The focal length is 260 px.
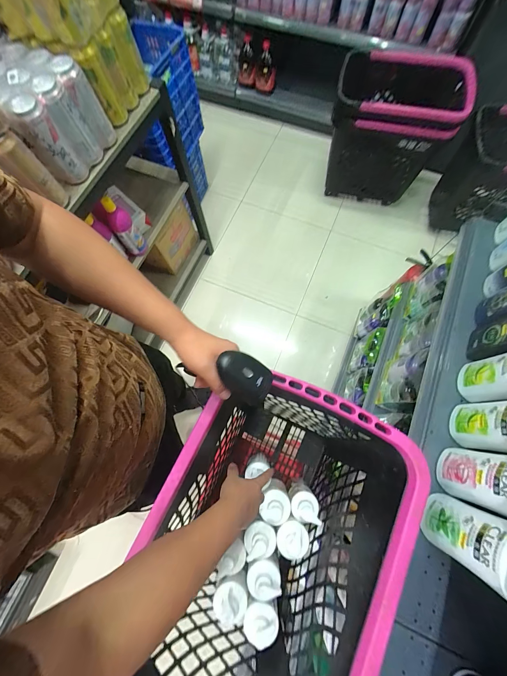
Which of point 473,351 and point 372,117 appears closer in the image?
point 473,351

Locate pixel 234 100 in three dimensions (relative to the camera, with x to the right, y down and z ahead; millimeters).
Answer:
(-132, -1677, 1862)

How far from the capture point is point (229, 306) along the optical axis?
1.58m

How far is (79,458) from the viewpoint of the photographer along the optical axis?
10.38 inches

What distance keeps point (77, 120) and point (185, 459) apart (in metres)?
0.80

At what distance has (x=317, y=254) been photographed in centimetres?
168.6

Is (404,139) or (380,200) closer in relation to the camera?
(404,139)

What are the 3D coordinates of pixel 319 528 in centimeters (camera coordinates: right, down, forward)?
(16.1, 46.2, 64.0)

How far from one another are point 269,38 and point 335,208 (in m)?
0.99

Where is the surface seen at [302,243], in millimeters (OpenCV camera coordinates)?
(313, -601, 1685)

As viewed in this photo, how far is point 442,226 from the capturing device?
147.4 cm

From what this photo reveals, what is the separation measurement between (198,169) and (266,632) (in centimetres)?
194.7

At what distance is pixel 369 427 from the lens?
44.5 cm

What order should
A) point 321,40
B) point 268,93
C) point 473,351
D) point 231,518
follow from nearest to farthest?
point 231,518, point 473,351, point 321,40, point 268,93

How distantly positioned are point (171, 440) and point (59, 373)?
0.51m

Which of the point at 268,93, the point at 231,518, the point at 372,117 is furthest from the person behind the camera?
the point at 268,93

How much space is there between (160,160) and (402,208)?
141.9 centimetres

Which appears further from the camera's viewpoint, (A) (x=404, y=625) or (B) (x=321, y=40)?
(B) (x=321, y=40)

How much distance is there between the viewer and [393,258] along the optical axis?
5.133 ft

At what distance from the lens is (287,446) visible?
0.86 m

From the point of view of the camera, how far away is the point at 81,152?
65.6cm

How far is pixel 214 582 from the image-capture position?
70.9 cm

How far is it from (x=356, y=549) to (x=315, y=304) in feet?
3.85
